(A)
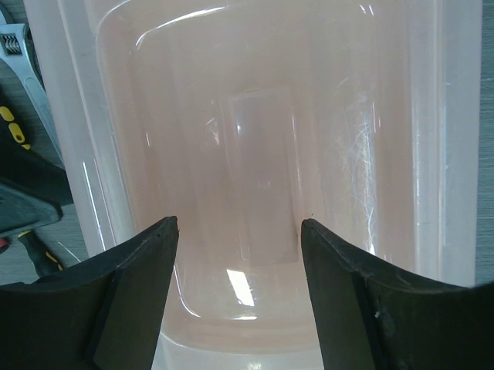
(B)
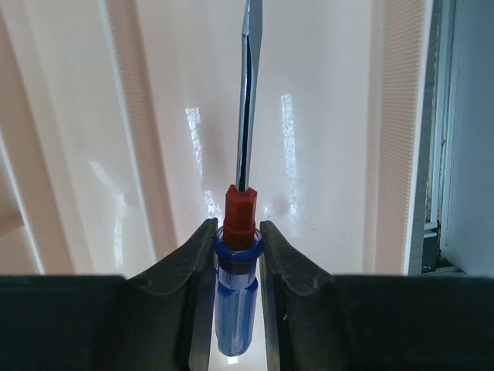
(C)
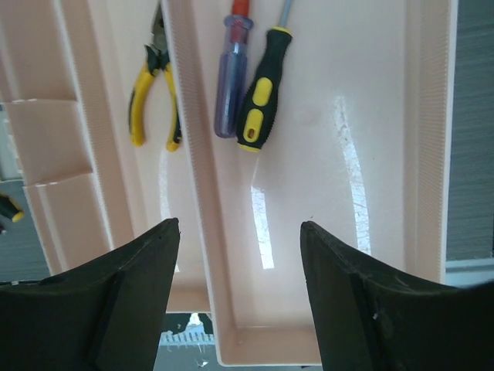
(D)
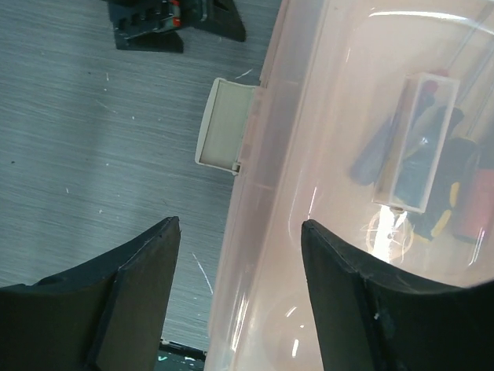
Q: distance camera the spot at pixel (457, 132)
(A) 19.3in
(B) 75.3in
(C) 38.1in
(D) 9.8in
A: (D)
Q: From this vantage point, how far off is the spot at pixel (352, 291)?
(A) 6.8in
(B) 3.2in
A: (B)
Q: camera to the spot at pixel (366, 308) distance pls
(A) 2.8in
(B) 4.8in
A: (A)
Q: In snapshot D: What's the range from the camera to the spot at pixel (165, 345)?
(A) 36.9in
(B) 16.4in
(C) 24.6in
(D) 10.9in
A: (B)
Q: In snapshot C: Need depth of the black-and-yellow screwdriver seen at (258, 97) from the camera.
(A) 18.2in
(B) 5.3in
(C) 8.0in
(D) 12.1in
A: (C)
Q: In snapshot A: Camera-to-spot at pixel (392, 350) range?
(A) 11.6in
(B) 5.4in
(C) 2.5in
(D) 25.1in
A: (C)
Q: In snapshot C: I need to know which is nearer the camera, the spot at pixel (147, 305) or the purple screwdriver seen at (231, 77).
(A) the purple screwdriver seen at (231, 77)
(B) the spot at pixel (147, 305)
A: (B)
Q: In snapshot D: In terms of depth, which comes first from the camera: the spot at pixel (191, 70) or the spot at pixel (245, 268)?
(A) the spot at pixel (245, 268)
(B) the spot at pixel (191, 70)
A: (A)
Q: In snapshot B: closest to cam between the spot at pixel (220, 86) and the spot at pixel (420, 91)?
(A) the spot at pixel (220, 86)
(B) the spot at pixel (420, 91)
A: (B)
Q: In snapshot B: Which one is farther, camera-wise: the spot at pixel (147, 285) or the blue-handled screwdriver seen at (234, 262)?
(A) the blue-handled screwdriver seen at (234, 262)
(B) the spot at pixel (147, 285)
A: (A)
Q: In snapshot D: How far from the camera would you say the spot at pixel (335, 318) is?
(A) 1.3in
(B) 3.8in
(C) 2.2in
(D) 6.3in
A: (B)
